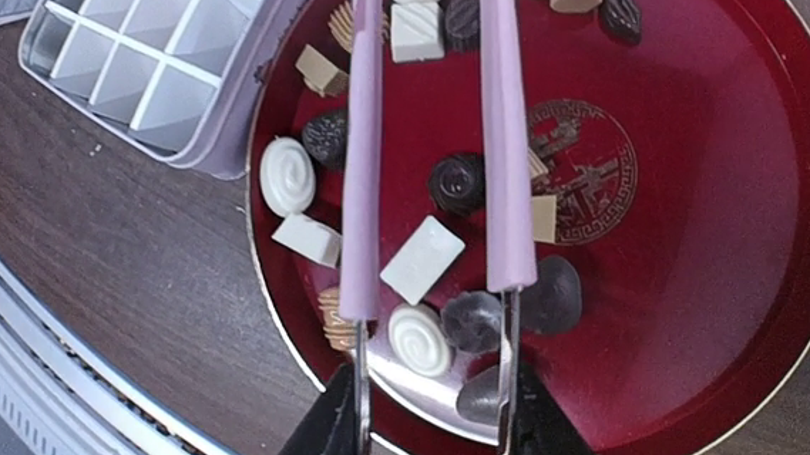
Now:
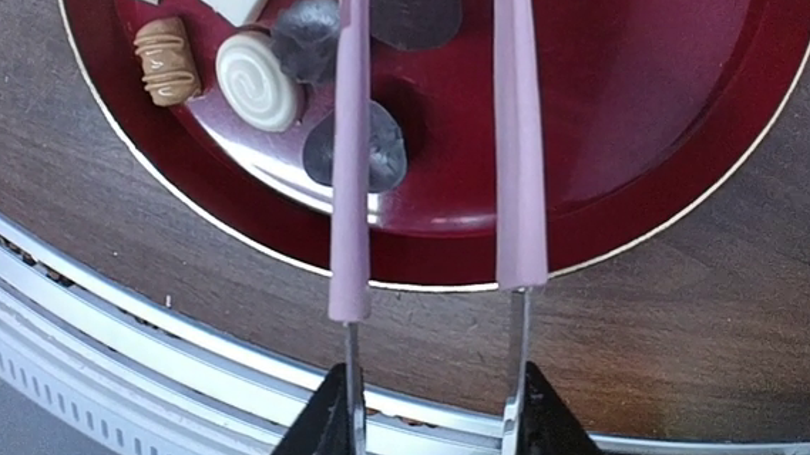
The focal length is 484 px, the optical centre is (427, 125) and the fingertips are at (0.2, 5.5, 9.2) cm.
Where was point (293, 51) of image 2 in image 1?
[456, 329]
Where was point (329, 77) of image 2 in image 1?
[483, 349]
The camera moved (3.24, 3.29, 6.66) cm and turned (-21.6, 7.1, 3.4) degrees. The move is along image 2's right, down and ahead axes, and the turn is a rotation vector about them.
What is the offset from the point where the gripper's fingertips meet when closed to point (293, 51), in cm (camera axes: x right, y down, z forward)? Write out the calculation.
Match in image 1: (456, 329)
Lens distortion: too large to triangulate
Depth by eye ≈ 14.7 cm
Right of the camera = (x - centre x) · depth / focal length = (293 - 427) · 14.7 / 484 = -4.1 cm
Down from the camera = (y - centre y) · depth / focal length = (51 - 125) · 14.7 / 484 = -2.2 cm
From the fingertips = (right, down, depth) - fingertips = (-4.1, -2.2, 14.7) - (0.2, 5.5, 9.2) = (-4.3, -7.7, 5.5) cm
Between the fingers? no
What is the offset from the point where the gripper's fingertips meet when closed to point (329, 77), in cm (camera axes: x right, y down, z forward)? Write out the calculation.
Match in image 1: (483, 349)
Lens distortion: too large to triangulate
Depth by eye ≈ 15.0 cm
Right of the camera = (x - centre x) · depth / focal length = (329 - 427) · 15.0 / 484 = -3.0 cm
Down from the camera = (y - centre y) · depth / focal length = (77 - 125) · 15.0 / 484 = -1.5 cm
From the fingertips = (right, down, depth) - fingertips = (-3.0, -1.5, 15.0) - (0.2, 5.5, 9.2) = (-3.2, -7.0, 5.8) cm
Between the fingers? no
